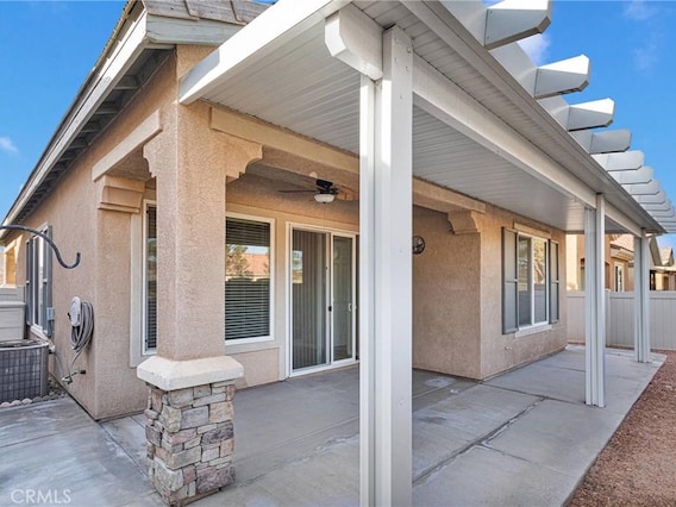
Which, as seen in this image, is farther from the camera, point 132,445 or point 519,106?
point 132,445

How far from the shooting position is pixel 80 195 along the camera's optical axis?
205 inches

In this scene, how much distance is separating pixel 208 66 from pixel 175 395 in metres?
2.22

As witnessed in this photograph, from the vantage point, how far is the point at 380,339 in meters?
2.19

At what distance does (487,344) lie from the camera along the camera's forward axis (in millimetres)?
6638

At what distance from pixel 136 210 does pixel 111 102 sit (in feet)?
3.95

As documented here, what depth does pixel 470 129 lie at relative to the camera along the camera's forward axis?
2.93 m

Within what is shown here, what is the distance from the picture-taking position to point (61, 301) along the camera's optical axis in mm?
5821

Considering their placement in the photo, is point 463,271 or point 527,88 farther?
point 463,271

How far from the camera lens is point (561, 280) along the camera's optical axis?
9.67 m

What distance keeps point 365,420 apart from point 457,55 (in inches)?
84.3

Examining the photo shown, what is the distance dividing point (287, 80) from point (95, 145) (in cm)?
321

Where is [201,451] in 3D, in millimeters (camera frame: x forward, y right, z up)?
(2919, -965, -1405)

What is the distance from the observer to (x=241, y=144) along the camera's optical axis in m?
3.30

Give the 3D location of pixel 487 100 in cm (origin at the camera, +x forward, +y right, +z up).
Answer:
(297, 109, 111)

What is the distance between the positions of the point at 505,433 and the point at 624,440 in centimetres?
127

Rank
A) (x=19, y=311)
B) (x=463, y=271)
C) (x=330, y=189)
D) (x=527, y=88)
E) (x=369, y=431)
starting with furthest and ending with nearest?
(x=19, y=311) → (x=463, y=271) → (x=330, y=189) → (x=527, y=88) → (x=369, y=431)

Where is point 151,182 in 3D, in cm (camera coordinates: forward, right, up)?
(483, -218, 83)

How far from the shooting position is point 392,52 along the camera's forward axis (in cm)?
217

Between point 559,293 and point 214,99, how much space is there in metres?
9.22

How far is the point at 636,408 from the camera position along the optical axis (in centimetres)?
538

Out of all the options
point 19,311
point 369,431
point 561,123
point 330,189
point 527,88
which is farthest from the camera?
point 19,311
